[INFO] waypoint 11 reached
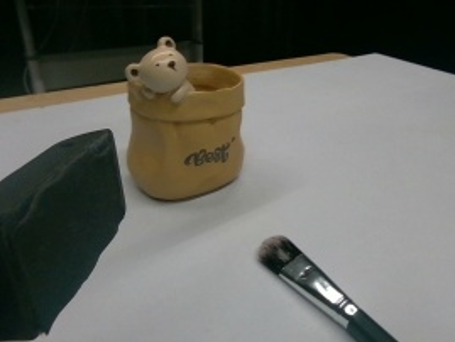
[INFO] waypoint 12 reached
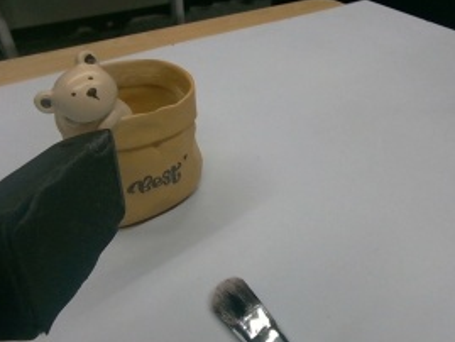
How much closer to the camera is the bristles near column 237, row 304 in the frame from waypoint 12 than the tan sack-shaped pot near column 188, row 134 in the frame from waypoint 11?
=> 1.7 inches
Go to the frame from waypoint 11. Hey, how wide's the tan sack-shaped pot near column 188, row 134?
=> 2.8 inches
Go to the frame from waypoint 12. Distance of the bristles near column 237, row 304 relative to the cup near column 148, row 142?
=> 3.8 inches
